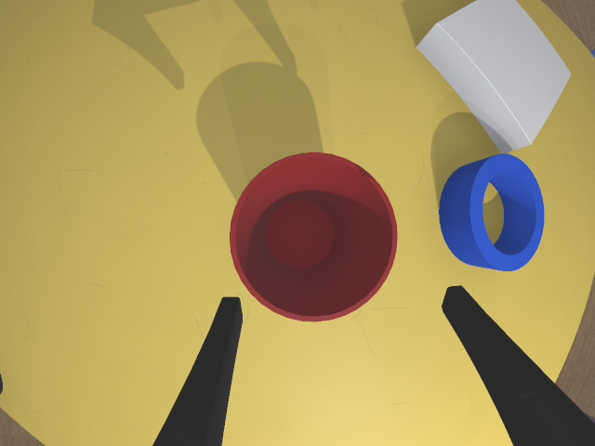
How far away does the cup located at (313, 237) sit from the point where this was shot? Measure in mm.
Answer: Approximately 235 mm.
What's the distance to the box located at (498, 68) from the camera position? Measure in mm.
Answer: Approximately 209 mm.
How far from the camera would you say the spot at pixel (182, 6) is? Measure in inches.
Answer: Approximately 9.1 in.
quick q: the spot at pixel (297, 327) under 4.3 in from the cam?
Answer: No.
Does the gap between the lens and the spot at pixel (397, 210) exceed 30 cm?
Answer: No.
